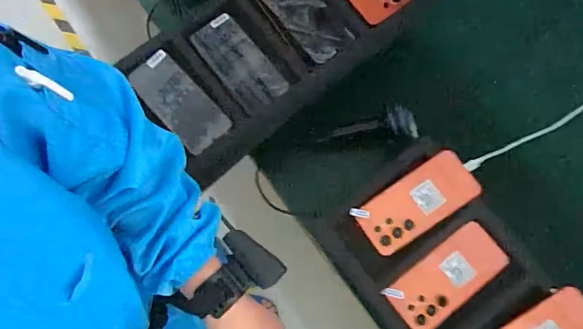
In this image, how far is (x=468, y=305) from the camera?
612mm

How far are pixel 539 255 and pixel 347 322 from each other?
862 mm

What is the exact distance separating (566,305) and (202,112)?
57.3cm

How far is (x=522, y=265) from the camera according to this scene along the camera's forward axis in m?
0.606

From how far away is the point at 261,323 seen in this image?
488 millimetres

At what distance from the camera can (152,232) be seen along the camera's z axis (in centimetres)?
40.5

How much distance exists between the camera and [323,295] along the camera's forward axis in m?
1.395

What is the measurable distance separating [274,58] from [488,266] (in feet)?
1.443

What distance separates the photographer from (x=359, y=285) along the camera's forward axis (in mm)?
647

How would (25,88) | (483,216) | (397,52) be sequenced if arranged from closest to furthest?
(25,88) < (483,216) < (397,52)

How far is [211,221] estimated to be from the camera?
0.440 m

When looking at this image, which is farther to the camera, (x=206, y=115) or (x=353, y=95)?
(x=353, y=95)

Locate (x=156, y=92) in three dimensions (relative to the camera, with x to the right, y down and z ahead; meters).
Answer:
(-0.201, -0.107, 0.648)

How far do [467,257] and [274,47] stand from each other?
0.426m

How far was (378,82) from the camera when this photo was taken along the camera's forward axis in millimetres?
711

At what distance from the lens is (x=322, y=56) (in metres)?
0.684

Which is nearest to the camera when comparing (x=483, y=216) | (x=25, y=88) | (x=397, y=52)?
(x=25, y=88)

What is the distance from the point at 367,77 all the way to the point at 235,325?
43.6 cm

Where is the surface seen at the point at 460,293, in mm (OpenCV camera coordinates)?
(237, 181, 610)

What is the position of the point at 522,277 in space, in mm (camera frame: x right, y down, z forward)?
(321, 157, 604)

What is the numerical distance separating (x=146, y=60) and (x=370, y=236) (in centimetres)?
42.3

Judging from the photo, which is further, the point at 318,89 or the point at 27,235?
the point at 318,89

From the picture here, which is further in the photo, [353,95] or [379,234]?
[353,95]
